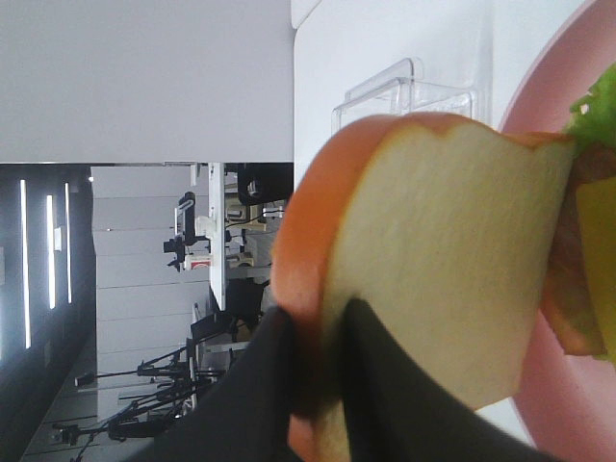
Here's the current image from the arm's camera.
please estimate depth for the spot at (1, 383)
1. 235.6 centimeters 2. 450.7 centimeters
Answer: 2.
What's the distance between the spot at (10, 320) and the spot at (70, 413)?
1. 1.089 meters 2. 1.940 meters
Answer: 1.
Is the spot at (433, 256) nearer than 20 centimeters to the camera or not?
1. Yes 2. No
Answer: 1.
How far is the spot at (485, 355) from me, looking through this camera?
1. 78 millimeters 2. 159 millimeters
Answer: 2.
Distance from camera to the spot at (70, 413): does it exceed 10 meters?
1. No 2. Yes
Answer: 1.
